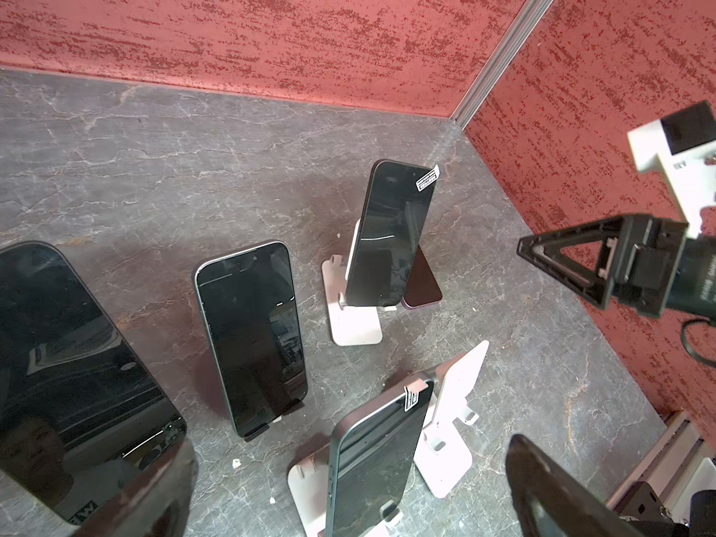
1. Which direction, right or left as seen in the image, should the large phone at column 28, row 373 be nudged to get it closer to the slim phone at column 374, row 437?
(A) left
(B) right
B
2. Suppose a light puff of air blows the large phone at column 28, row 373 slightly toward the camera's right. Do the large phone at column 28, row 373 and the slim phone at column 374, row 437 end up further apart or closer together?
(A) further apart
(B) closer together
B
